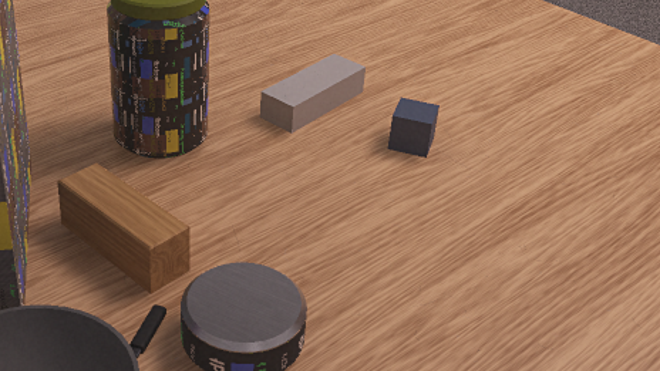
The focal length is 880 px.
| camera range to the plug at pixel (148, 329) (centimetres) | 60.1 |
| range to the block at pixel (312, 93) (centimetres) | 84.1 |
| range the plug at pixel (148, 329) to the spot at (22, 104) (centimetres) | 22.8 |
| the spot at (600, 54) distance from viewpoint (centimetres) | 102.5 |
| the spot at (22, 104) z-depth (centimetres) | 69.5 |
